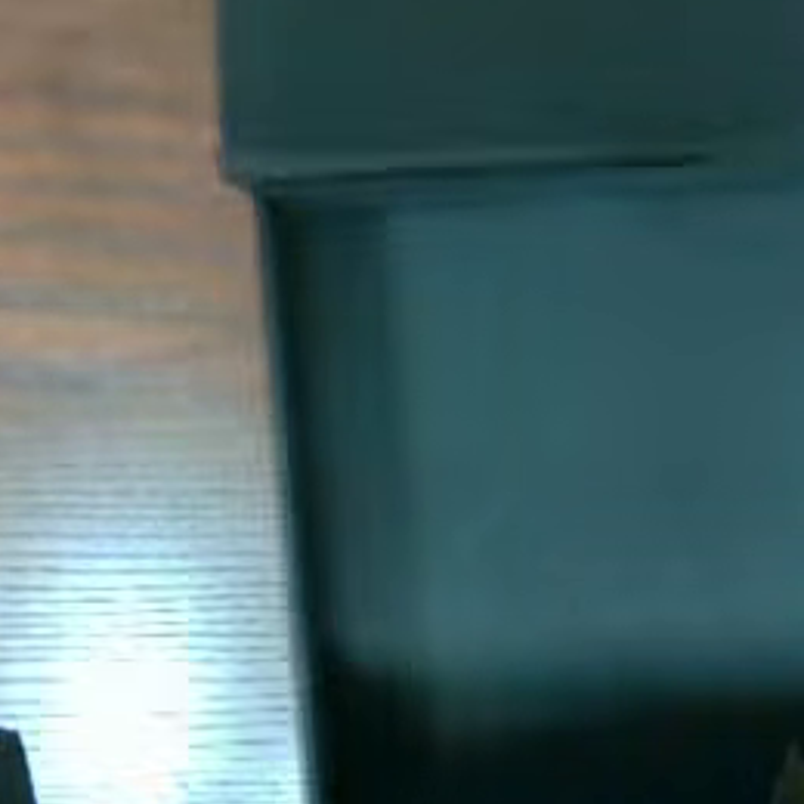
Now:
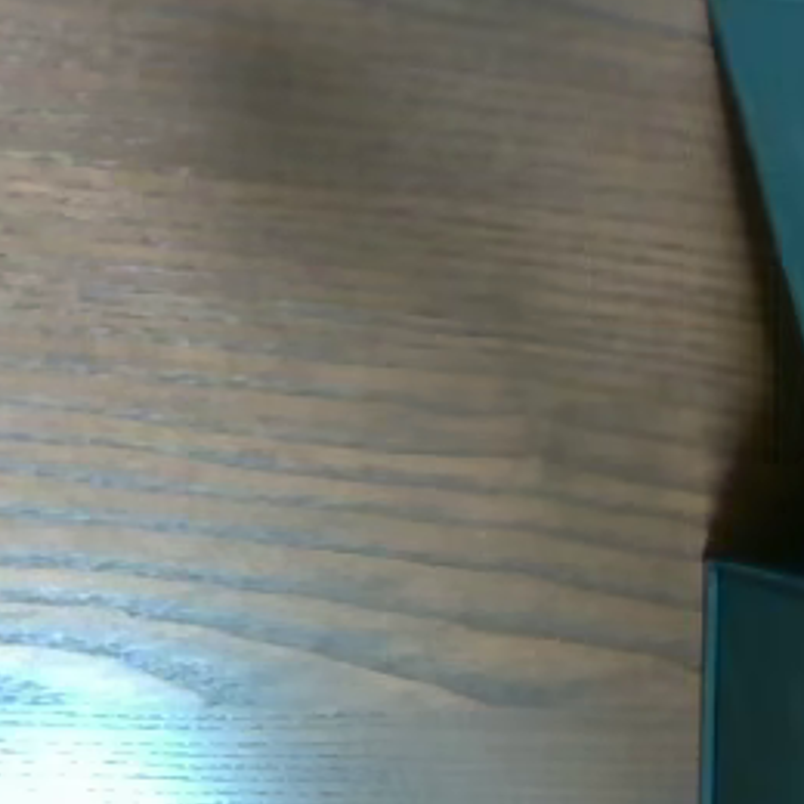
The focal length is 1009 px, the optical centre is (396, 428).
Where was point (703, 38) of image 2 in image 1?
out of view
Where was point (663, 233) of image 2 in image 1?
out of view
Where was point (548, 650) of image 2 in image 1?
[87, 325]
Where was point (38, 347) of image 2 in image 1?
out of view
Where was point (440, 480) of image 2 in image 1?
out of view
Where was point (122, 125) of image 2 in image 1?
out of view
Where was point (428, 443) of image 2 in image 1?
out of view
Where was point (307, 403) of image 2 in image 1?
out of view
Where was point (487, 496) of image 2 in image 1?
out of view
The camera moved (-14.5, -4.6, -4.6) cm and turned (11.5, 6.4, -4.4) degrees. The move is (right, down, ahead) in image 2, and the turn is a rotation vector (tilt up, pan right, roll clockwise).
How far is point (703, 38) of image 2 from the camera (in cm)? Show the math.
Same point in image 1: out of view, so can't triangulate
Estimated depth: about 29.1 cm
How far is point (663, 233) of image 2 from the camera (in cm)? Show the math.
Same point in image 1: out of view, so can't triangulate
Estimated depth: about 28.8 cm
